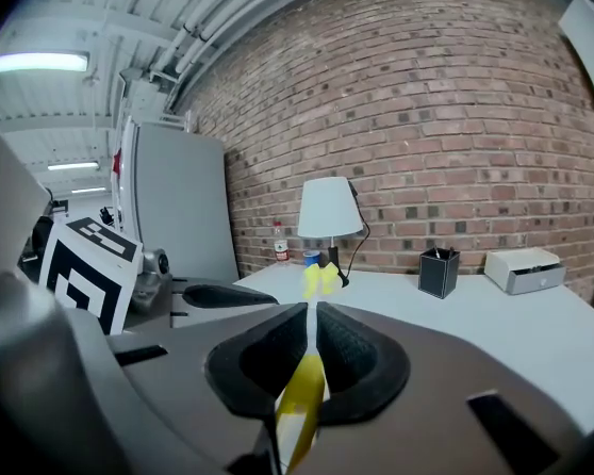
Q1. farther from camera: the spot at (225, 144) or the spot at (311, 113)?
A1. The spot at (225, 144)

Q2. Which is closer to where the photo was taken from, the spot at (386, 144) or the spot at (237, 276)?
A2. The spot at (386, 144)

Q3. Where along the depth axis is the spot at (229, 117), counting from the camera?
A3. Approx. 35.4 in

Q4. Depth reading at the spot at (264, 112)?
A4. Approx. 28.9 in

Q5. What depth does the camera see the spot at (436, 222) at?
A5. Approx. 17.3 in

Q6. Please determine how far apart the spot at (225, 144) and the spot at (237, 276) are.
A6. Approx. 34.9 in

